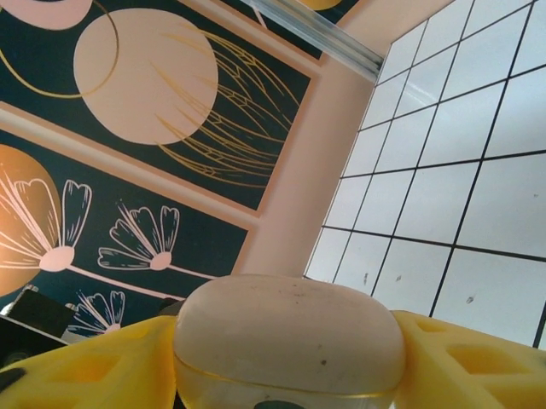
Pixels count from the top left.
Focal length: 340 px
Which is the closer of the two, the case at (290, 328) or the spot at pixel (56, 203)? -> The case at (290, 328) is nearer.
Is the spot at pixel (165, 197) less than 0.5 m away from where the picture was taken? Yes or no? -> no
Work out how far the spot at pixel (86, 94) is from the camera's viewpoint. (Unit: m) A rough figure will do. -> Approximately 0.59 m.
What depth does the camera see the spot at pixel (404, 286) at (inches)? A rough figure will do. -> About 15 in.
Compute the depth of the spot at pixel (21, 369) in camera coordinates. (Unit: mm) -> Around 65 mm.
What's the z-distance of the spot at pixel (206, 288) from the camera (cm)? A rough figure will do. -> 8 cm, roughly.
